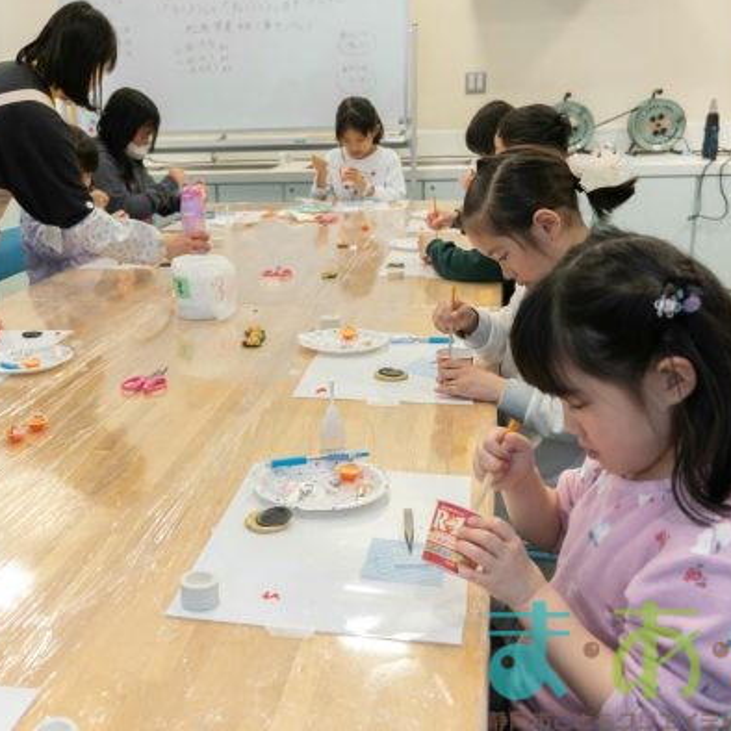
Along the camera's viewing axis, the paper plate @ <318, 487> is 183 centimeters out.
Measured from the camera, the clear plastic bottle @ <331, 425> is 195 centimeters away.
The woman standing in apron is at a depth of 290 centimeters.
The girl holding brush @ <525, 255> is at a depth of 223 centimeters.
Of pixel <692, 390> and pixel <603, 179>, the more distant from the viewpoint is pixel <603, 179>.
Measured point to point, pixel <603, 179> and the clear plastic bottle @ <331, 425> are 74 centimeters apart.
Pixel <594, 295> has a depth from the camera of 154 centimeters.
